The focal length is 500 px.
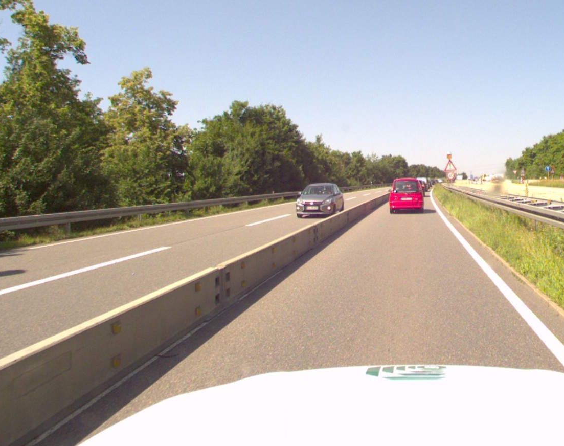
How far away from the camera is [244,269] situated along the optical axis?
7.21 metres

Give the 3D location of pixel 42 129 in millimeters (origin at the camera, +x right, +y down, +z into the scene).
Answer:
(-8952, -3687, 21806)

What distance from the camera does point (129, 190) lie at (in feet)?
98.3

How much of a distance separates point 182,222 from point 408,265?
14.4 meters

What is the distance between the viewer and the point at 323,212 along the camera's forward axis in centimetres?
2226

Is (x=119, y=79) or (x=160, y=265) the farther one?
(x=119, y=79)

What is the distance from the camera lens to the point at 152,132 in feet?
110

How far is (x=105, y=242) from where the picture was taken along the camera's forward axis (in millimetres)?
15275

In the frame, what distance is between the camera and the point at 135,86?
33.7m

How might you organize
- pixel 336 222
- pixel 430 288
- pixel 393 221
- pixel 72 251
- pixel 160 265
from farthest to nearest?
1. pixel 393 221
2. pixel 336 222
3. pixel 72 251
4. pixel 160 265
5. pixel 430 288

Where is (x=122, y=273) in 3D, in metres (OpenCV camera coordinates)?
(-2.66, 0.83, 9.76)

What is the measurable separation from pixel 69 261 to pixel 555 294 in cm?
963

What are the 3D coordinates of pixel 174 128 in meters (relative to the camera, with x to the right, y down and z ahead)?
(-6.66, -6.20, 34.56)

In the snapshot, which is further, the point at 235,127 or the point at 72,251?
the point at 235,127

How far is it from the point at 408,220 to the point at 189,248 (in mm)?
9340

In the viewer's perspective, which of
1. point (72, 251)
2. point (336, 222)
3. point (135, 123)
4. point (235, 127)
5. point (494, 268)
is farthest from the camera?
point (235, 127)

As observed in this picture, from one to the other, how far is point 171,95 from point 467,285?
104 ft

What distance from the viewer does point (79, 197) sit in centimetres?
2191

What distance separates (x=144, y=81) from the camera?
34.5 metres

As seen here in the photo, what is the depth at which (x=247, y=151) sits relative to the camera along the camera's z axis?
40.7 metres

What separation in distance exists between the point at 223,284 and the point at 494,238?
607cm

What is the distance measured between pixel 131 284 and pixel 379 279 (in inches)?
152

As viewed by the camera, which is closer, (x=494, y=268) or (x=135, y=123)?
(x=494, y=268)
